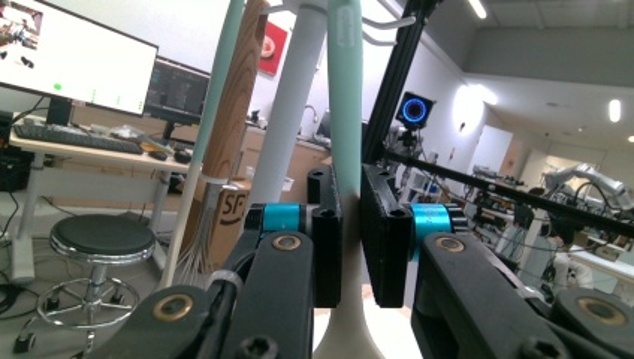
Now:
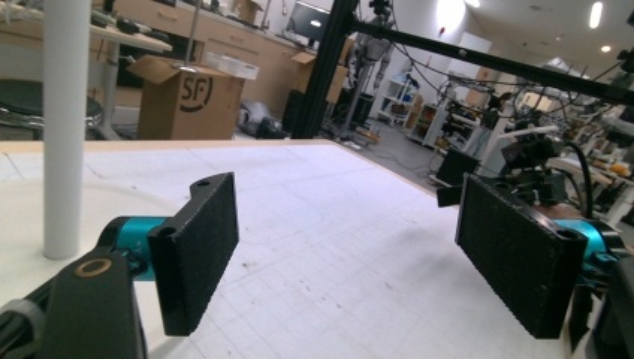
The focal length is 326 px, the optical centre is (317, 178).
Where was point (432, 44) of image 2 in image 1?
[461, 175]
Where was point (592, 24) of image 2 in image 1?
[613, 118]
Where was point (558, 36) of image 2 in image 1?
[580, 128]
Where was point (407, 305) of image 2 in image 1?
out of view
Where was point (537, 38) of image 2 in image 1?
[559, 130]
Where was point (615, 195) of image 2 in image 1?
out of view
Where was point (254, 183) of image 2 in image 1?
out of view
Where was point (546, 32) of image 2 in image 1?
[567, 124]
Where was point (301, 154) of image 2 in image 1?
hidden
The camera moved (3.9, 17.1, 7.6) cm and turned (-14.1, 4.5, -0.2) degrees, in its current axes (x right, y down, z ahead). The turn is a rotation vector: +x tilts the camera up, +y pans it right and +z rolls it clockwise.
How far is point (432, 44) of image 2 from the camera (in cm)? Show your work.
In image 1: (461, 175)
Lens distortion: small
Without the rotation = (461, 175) rotated by (14.1, -4.5, 0.2) degrees = (436, 95)
Parallax in y = 95 - 44 = 51 px
Pixels from centre = 95 - 178 = -83 px
Depth = (focal length * move down - pixels from centre * move ahead) / parallax = (326 * 17.1 - (-83) * 7.6) / 51 = (5574.6 - (-630.8)) / 51 = 6205.4 / 51 = 121.7 cm
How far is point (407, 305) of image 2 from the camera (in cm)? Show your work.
In image 1: out of view, so can't triangulate
Depth: about 31.1 cm
